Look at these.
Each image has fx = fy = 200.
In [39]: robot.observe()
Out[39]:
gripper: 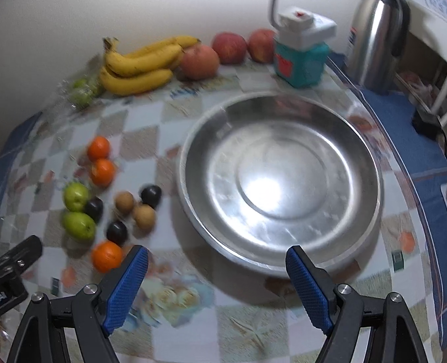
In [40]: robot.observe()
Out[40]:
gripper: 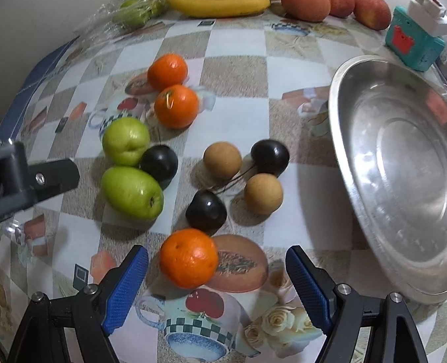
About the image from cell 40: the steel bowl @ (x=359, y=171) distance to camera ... 134 mm.
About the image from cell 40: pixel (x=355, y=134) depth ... 144 mm.
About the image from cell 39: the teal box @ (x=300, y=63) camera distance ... 273 mm.
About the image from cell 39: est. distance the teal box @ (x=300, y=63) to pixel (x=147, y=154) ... 281 mm.
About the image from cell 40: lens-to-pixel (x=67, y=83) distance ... 234 mm.
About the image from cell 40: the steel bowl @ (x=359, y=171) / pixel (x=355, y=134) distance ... 35 mm.
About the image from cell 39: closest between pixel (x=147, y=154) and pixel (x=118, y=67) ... Pixel (x=147, y=154).
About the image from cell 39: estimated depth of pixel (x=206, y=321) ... 158 mm.
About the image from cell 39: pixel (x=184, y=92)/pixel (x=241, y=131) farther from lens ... Pixel (x=184, y=92).
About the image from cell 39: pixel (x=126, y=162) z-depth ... 266 mm.
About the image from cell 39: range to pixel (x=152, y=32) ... 363 mm.
